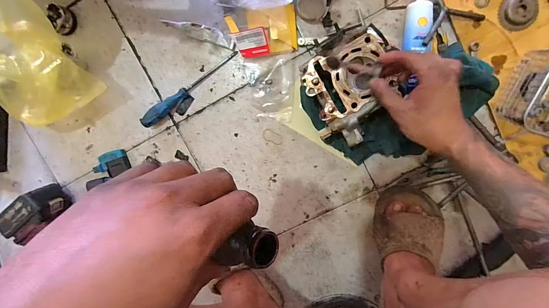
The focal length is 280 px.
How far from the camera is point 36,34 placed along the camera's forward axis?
0.44m

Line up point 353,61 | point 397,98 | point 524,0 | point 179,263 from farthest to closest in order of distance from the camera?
point 524,0 → point 353,61 → point 397,98 → point 179,263

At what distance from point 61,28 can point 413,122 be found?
0.65 m

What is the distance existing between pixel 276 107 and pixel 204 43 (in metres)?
0.18

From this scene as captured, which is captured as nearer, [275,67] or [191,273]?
[191,273]

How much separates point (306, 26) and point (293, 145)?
223 mm

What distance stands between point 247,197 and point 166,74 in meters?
0.47

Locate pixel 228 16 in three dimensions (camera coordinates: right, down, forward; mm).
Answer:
(-80, -240, 491)

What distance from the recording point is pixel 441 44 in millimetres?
480

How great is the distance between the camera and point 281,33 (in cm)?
48.8

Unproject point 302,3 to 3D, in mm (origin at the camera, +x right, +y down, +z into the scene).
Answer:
(50, -272, 506)

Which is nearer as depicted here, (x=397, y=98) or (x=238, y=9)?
(x=397, y=98)

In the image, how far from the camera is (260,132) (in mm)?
549

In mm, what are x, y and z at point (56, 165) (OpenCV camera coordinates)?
(-473, 25, 610)

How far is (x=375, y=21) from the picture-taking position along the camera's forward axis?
49.4cm

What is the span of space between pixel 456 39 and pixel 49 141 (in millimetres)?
819

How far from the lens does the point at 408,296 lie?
38.1 cm

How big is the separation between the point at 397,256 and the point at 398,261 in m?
0.01

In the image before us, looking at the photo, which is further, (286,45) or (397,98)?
(286,45)

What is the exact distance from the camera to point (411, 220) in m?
0.49

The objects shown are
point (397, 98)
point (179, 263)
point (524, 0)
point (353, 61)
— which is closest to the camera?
point (179, 263)

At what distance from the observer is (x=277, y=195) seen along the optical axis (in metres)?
0.56

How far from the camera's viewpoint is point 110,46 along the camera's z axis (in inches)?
22.07
